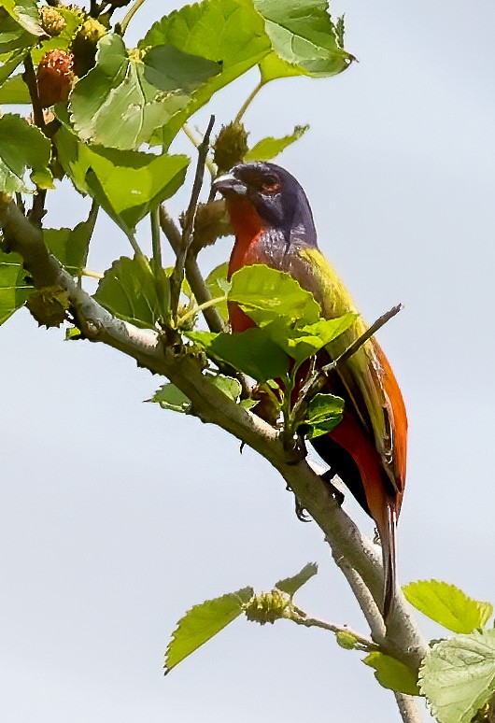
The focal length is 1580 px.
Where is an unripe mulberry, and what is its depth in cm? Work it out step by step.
Position in the image: (86, 46)
Opposite edges: (77, 76), (93, 18)
Apparent size = √((93 − 77)² + (76 − 18)²) = 60 px
True size ≈ 1.6 cm
Depth = focal length × true size / apparent size = 1580 × 1.6 / 60 = 42.1 cm
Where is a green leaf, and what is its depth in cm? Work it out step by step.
Position in the image: (134, 92)
Opposite edges: (72, 120), (216, 63)
Apparent size = √((216 − 72)² + (120 − 63)²) = 155 px
True size ≈ 4.0 cm
Depth = focal length × true size / apparent size = 1580 × 4.0 / 155 = 40.8 cm
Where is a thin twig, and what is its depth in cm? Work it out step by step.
Position in the image: (189, 224)
Opposite edges: (174, 323), (211, 116)
Apparent size = √((211 − 174)² + (323 − 116)²) = 210 px
True size ≈ 5.7 cm
Depth = focal length × true size / apparent size = 1580 × 5.7 / 210 = 42.9 cm
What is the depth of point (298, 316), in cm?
45.5
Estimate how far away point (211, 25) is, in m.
0.425
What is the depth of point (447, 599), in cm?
52.5
